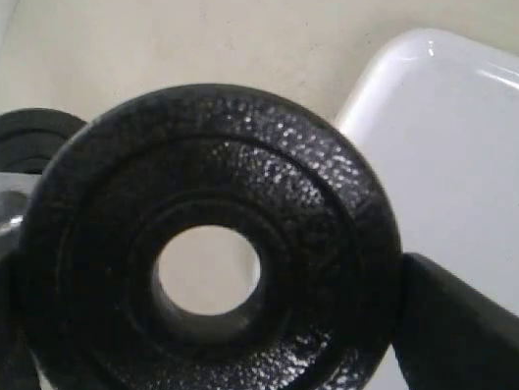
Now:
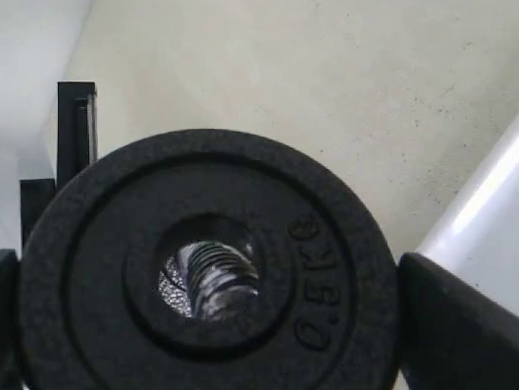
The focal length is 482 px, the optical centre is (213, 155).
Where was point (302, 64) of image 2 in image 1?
[193, 65]
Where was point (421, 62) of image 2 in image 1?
[282, 61]
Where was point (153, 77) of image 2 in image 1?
[67, 81]
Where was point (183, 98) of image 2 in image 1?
[94, 101]
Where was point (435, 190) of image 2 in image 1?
hidden
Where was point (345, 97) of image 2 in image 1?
hidden
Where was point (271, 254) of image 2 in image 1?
moved
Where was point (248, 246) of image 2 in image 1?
moved
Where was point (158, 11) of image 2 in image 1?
[71, 19]
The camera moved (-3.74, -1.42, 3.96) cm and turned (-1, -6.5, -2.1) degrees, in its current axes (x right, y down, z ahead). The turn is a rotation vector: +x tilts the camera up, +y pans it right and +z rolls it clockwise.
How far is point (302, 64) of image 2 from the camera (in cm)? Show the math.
Match in image 1: (193, 65)
Lens distortion: small
With the camera's turn undone = (193, 65) rotated by (1, 6.5, 2.1) degrees = (251, 56)
Disparity in x = 251 - 302 = -51 px
Pixels from centre = 251 - 213 = 38 px
Depth = (focal length × move right - pixels from centre × move ahead) / disparity = (482 × (-3.74) - 38 × 3.96) / (-51) = (-1802.68 - 150.48) / (-51) = -1953.16 / (-51) = 38.3 cm
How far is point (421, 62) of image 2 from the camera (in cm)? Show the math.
Match in image 1: (282, 61)
Lens distortion: small
With the camera's turn undone = (282, 61) rotated by (1, 6.5, 2.1) degrees = (343, 54)
Disparity in x = 343 - 421 = -78 px
Pixels from centre = 343 - 213 = 130 px
Depth = (focal length × move right - pixels from centre × move ahead) / disparity = (482 × (-3.74) - 130 × 3.96) / (-78) = (-1802.68 - 514.8) / (-78) = -2317.48 / (-78) = 29.7 cm
